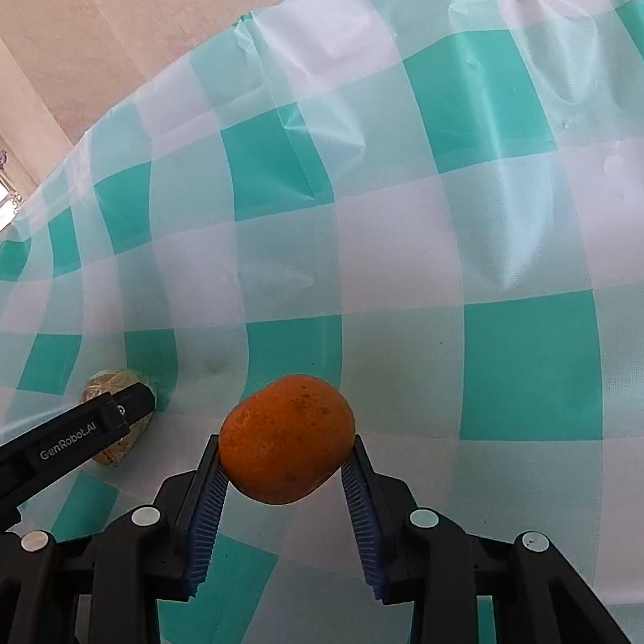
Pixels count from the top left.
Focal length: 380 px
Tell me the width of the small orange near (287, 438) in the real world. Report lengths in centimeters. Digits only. 4.0
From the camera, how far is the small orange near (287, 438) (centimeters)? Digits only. 9.8
